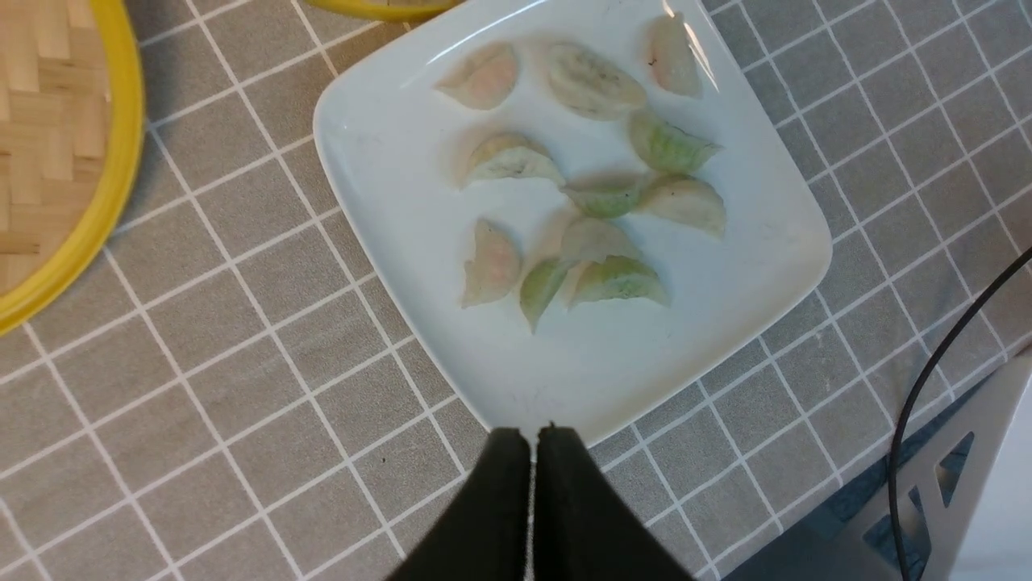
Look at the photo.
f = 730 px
How much is the width of the pale dumpling @ (493, 269)? 29 mm
camera to the plate @ (614, 352) distance pls 395 mm
How wide does the hand have to open to take the pinkish pleated dumpling @ (478, 85)? 41 mm
